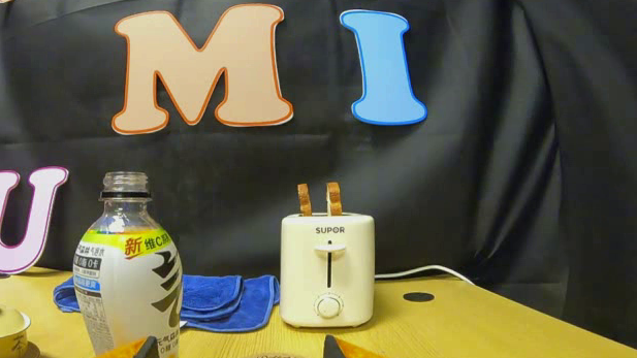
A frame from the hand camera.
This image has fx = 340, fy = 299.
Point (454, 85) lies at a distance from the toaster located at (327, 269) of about 567 mm.
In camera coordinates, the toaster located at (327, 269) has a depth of 403 mm.
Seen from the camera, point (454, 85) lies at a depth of 696 mm.
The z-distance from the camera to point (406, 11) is 697 mm.
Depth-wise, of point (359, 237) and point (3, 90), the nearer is point (359, 237).
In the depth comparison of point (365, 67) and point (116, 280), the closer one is point (116, 280).
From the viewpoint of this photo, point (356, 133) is 675 mm away.
